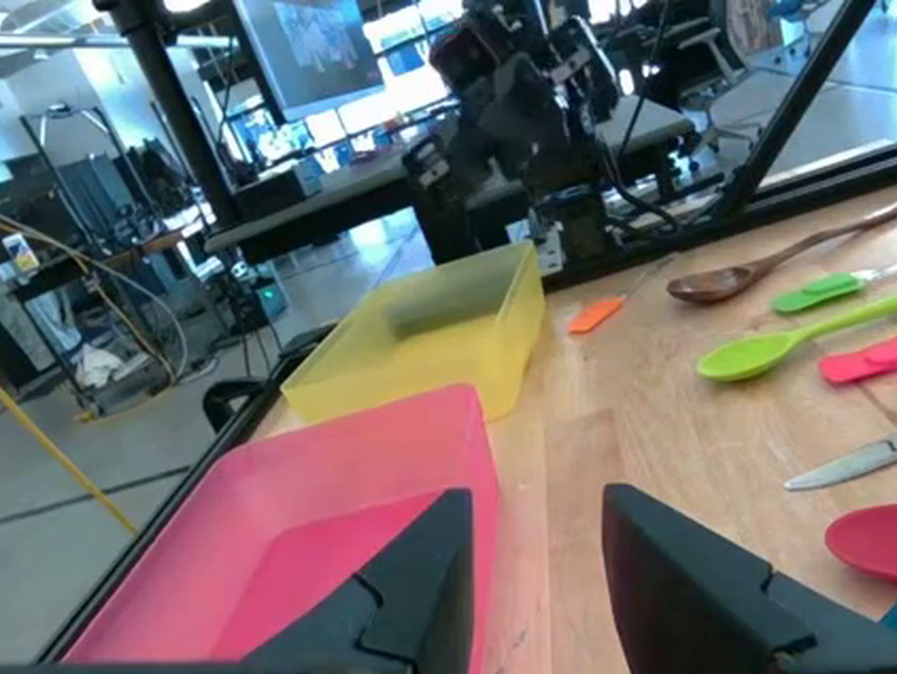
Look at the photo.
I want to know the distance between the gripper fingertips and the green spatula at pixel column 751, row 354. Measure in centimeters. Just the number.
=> 38.8
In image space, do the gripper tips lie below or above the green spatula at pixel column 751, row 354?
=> below
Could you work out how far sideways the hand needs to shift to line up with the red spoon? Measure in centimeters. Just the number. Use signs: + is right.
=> 15.8
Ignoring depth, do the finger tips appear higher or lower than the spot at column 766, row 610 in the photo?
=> higher
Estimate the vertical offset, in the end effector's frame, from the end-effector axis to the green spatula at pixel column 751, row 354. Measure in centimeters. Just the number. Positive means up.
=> -7.7
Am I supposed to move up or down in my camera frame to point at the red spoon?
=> down
